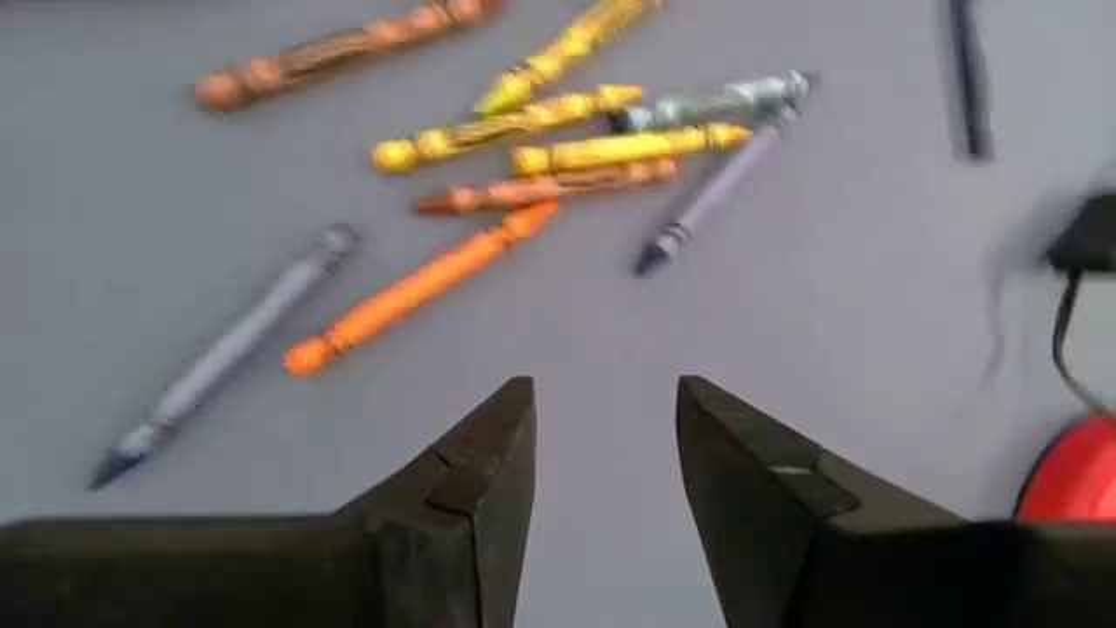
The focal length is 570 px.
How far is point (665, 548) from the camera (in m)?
0.213
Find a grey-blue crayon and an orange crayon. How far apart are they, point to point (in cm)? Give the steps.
Grey-blue crayon: at (213, 367), depth ≈ 15.4 cm
Orange crayon: at (419, 286), depth ≈ 16.7 cm
Offset across the image ≈ 5.8 cm
Depth offset = 16.7 - 15.4 = 1.3 cm
Distance = √(offset across the image² + depth offset²) = √(5.8² + 1.3²) = 5.9 cm
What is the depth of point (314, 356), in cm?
15.7
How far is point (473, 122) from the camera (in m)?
0.172
